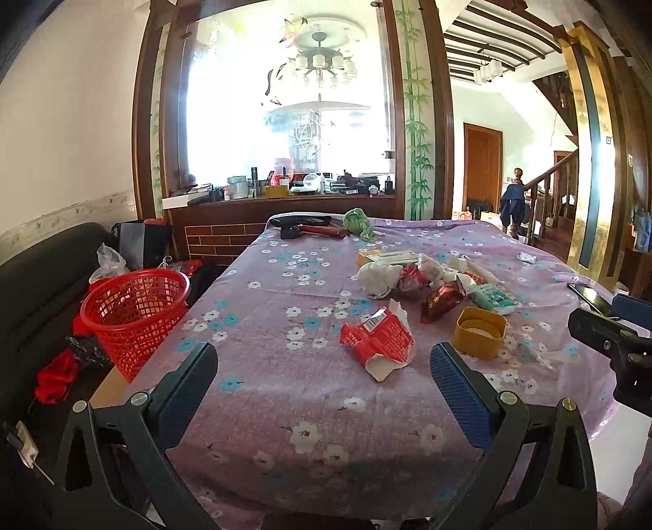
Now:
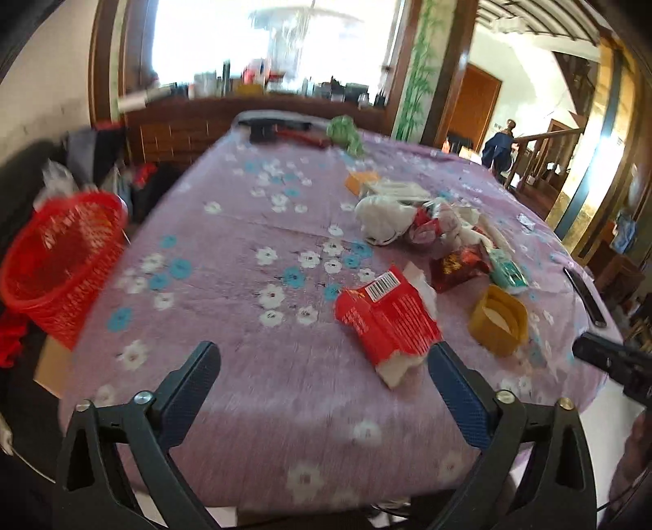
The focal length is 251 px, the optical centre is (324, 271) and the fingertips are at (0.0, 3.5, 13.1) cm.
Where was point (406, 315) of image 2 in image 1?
[392, 335]
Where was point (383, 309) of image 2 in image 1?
[376, 335]
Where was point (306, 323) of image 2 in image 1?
[319, 347]
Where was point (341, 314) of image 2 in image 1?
[342, 338]
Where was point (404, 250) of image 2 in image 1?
[399, 300]
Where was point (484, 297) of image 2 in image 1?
[460, 316]
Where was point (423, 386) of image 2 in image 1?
[403, 380]
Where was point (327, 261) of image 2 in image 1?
[337, 312]
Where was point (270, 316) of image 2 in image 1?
[294, 344]
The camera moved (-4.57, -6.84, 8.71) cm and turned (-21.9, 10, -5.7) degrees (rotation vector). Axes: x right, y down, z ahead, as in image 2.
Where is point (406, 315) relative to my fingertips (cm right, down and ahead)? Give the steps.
Match in image 1: (392, 335)
Lens distortion: small
Without the rotation = (392, 335) rotated by (21.9, -10, 5.7) degrees = (344, 241)
Parallax in y = 241 - 315 = -74 px
Pixels from centre = 241 - 271 = -30 px
Depth = (focal length * move down - pixels from centre * move ahead) / parallax = (251 * (-6.84) - (-30) * 8.71) / (-74) = (-1716.84 - (-261.3)) / (-74) = -1455.54 / (-74) = 19.7 cm
Right of the camera ~ 6.7 cm
Down from the camera ~ 3.6 cm
From the fingertips = (right, down, depth) - fingertips = (6.7, 3.6, 19.7) - (0.0, 3.5, 13.1) = (6.7, 0.1, 6.6) cm
Is that point where the fingertips would close? no
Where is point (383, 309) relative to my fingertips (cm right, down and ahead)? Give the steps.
Match in image 1: (376, 335)
Lens distortion: small
Without the rotation = (376, 335) rotated by (21.9, -10, 5.7) degrees = (329, 240)
Parallax in y = 240 - 309 = -69 px
Pixels from centre = 240 - 271 = -31 px
Depth = (focal length * move down - pixels from centre * move ahead) / parallax = (251 * (-6.84) - (-31) * 8.71) / (-69) = (-1716.84 - (-270.01)) / (-69) = -1446.83 / (-69) = 21.0 cm
Right of the camera ~ 5.1 cm
Down from the camera ~ 3.2 cm
From the fingertips = (right, down, depth) - fingertips = (5.1, 3.2, 21.0) - (0.0, 3.5, 13.1) = (5.1, -0.3, 7.9) cm
Is that point where the fingertips would close? no
